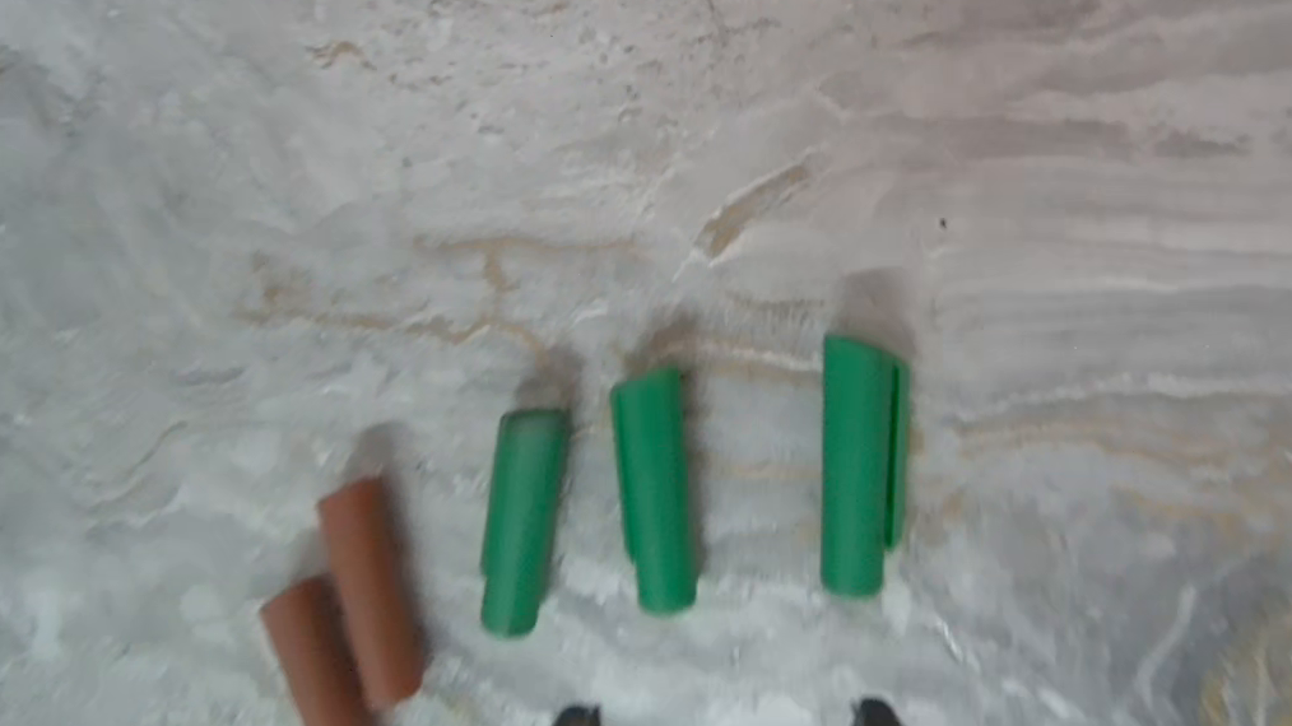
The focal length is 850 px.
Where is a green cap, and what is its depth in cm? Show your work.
Position in the image: (647, 403)
Endpoints: (645, 375), (662, 613)
Span in the image = sqrt((662 - 645)^2 + (613 - 375)^2) = 239 px
Real span ≈ 4.1 cm
Distance = focal length * real span / span in the image = 850 * 4.1 / 239 = 14.6 cm
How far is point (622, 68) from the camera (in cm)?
16.0
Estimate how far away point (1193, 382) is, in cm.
14.1
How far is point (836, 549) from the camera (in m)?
0.147
